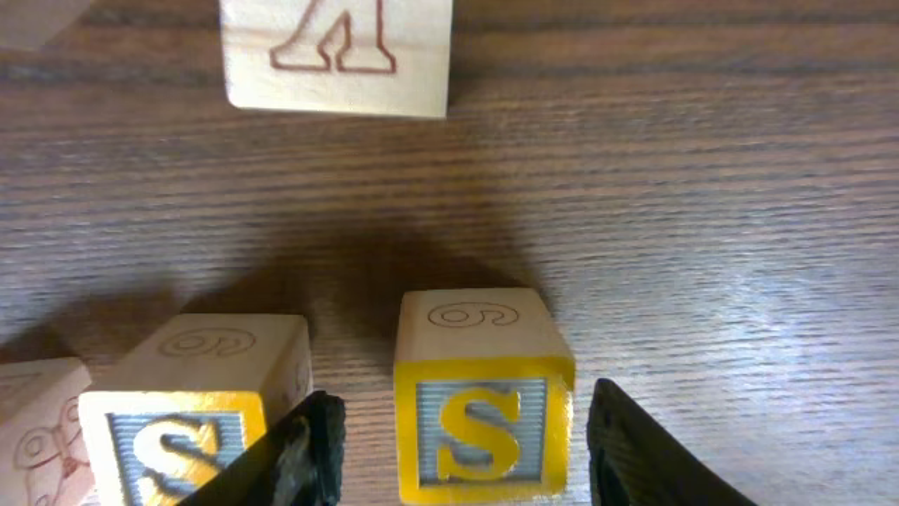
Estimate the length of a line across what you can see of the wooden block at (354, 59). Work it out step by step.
Actual size: about 3.0 cm
Edges: (225, 59), (448, 59)
Size in pixels = 448 - 225 = 223 px
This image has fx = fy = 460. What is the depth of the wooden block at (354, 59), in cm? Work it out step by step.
Distance from the camera = focal length * actual size / size in pixels = 460 * 3.0 / 223 = 6.2 cm
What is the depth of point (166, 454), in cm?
7.8
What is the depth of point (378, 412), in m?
0.11
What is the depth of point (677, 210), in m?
0.10
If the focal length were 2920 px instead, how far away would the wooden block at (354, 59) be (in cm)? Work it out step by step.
Distance from the camera = focal length * actual size / size in pixels = 2920 * 3.0 / 223 = 39.3 cm
